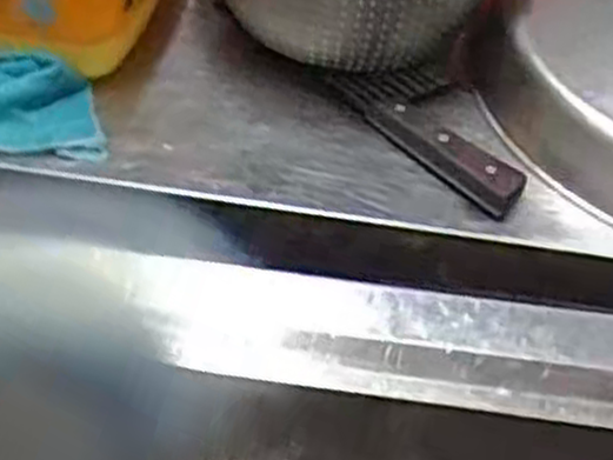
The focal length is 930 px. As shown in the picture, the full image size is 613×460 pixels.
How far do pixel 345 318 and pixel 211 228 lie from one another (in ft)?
0.38

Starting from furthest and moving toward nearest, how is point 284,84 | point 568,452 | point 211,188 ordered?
point 284,84
point 211,188
point 568,452

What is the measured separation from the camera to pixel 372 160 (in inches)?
24.90

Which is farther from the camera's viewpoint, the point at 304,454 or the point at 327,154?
the point at 327,154

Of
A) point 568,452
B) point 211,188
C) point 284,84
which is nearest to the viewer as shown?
point 568,452

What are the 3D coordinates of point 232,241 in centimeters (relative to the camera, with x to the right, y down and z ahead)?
(-4.9, 0.8, 61.6)

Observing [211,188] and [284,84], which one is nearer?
[211,188]

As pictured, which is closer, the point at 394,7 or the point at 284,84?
the point at 394,7

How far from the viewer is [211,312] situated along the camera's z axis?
1.813 feet

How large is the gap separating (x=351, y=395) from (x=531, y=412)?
10.0 cm

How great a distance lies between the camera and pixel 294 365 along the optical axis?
540 millimetres

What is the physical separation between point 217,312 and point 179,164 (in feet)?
0.38

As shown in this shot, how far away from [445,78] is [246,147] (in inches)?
5.81

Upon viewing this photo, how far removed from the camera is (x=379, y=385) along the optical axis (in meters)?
0.54

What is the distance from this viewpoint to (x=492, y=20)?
2.018 ft

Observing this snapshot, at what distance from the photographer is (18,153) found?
23.92 inches

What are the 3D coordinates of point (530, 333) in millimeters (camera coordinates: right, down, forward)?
(128, 59, 545)

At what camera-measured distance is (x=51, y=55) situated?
623 millimetres

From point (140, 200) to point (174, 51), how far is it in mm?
132

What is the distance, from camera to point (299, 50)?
659mm

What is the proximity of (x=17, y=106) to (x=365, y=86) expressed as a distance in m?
0.24

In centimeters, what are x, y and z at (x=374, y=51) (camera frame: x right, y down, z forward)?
(4.7, -12.3, 64.2)

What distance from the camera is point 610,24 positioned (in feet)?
2.13
